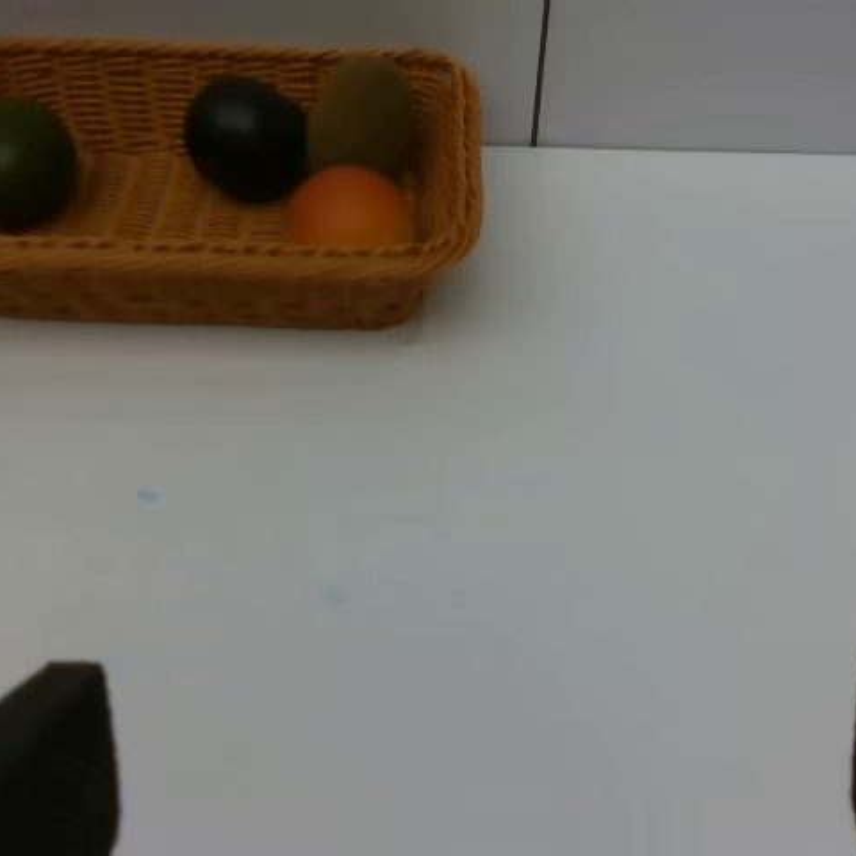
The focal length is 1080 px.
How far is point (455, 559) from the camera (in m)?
0.467
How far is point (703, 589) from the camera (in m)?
0.462
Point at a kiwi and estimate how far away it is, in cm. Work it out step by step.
Location: (362, 115)
Endpoints: (357, 164), (365, 55)
Size in pixels = √((365 − 357)² + (164 − 55)²) = 109 px
True size ≈ 6.3 cm
Depth = focal length × true size ÷ size in pixels = 1080 × 6.3 ÷ 109 = 62.4 cm
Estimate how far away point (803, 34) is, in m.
0.654
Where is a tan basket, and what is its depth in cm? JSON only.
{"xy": [152, 248], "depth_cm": 51.3}
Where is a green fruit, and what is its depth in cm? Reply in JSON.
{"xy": [13, 152], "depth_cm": 56.8}
